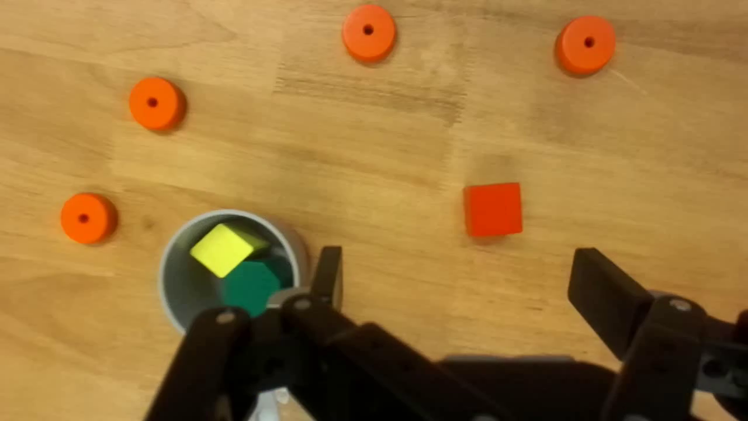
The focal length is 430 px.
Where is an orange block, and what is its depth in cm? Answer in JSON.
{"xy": [494, 210], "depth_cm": 27.6}
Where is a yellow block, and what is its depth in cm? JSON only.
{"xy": [221, 251], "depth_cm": 27.4}
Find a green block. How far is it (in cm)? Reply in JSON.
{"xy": [251, 286], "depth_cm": 27.2}
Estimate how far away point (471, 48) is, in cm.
29.8
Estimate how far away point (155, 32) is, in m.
0.308
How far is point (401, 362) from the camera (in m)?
0.086
